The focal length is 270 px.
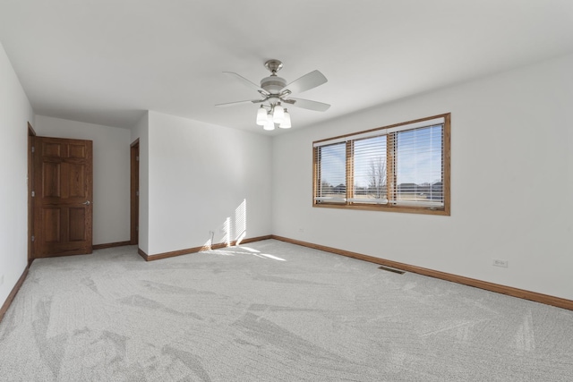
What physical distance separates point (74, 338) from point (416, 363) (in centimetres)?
251

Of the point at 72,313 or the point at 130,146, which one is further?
the point at 130,146

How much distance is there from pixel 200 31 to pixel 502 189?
3469 mm

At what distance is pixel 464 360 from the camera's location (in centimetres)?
180

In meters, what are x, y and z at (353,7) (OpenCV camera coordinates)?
(0.48, -1.31, 1.90)

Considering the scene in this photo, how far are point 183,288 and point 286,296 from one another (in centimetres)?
122

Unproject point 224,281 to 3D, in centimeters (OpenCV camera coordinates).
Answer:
(-78, 113, 333)

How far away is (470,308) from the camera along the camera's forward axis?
2.58m

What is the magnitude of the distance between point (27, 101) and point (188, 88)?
240 cm

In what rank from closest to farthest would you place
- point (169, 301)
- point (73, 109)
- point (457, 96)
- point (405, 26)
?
point (405, 26), point (169, 301), point (457, 96), point (73, 109)

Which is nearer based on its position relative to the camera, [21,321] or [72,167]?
[21,321]

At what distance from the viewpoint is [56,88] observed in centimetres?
332

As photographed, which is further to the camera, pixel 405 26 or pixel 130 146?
pixel 130 146

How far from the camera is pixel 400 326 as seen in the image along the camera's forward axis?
2.24 metres

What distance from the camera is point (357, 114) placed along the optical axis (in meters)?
4.43

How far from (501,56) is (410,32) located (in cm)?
116

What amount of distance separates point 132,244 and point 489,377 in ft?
19.2

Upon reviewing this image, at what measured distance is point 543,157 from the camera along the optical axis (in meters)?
2.71

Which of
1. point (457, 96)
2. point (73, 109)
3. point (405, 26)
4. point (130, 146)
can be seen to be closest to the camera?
point (405, 26)

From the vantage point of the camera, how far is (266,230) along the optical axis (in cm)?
606

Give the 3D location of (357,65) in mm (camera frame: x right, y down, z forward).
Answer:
(743, -1309, 2768)

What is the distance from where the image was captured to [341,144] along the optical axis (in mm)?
4797

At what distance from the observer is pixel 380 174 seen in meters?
4.23
